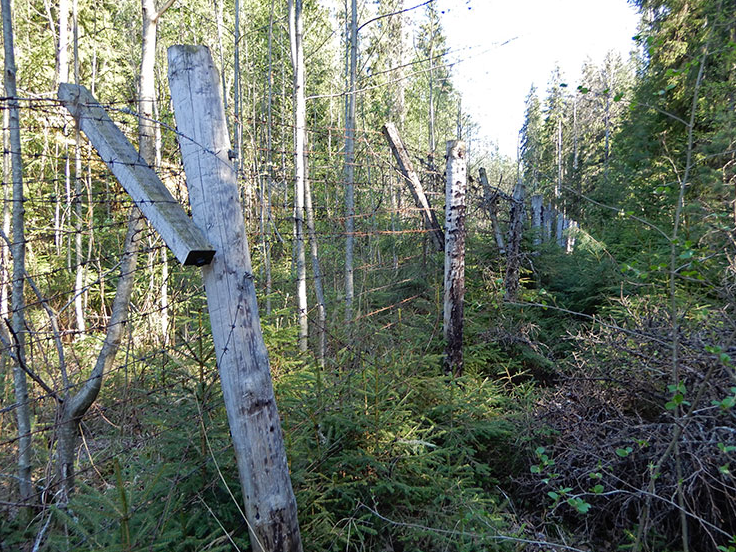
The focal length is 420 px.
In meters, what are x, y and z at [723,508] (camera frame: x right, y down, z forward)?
(2.38, 1.56, 2.76)

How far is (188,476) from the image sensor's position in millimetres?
2147

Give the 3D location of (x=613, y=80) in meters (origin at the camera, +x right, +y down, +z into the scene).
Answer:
(20.20, -16.06, 34.51)

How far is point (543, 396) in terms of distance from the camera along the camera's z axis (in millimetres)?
3935

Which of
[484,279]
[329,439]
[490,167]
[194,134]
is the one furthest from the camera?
[490,167]

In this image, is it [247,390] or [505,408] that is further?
[505,408]

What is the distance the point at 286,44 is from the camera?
562 inches

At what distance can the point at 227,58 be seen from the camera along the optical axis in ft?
47.0

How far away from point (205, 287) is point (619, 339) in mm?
3477

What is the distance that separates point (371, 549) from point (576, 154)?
101ft

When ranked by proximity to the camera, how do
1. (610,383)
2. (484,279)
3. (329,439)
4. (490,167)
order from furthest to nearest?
1. (490,167)
2. (484,279)
3. (610,383)
4. (329,439)

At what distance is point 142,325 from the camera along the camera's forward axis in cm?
626

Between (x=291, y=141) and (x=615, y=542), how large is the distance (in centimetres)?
1742

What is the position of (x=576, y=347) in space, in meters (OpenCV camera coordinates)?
(2.53, 0.87, 5.03)

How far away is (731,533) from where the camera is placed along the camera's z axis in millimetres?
2631

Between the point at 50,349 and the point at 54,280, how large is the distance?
5.10 metres

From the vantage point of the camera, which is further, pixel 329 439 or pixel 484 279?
pixel 484 279

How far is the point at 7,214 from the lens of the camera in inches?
215

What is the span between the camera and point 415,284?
22.0 feet

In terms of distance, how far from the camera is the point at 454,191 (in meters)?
4.65

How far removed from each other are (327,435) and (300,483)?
0.46m

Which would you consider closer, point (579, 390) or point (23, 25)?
point (579, 390)

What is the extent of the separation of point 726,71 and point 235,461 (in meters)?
9.47
